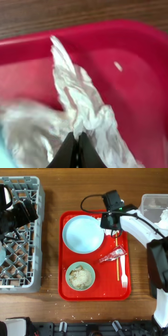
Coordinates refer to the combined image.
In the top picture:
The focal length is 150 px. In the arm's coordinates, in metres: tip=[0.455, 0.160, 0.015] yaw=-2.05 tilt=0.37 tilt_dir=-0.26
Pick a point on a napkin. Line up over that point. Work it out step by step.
Napkin: pixel (78, 107)
Going straight down, the gripper lands at: (78, 131)
Offset right in the image ≈ 0.001 m
Offset up in the image ≈ 0.021 m
Image right, in the arm's axes = (cos(yaw), sin(yaw)) = (cos(-2.05), sin(-2.05)) = (-0.461, -0.887)
Image up, in the arm's axes = (-sin(yaw), cos(yaw)) = (0.887, -0.461)
Move = offset right × image right + offset up × image up = 0.001 × (-0.461, -0.887) + 0.021 × (0.887, -0.461) = (0.018, -0.011) m
Goal = tip + move = (0.455, 0.160) + (0.018, -0.011) = (0.473, 0.149) m
Length of the move = √(0.018² + (-0.011)²) = 0.021 m
Already lined up (within 0.02 m)? 0.021 ≥ 0.02, so no
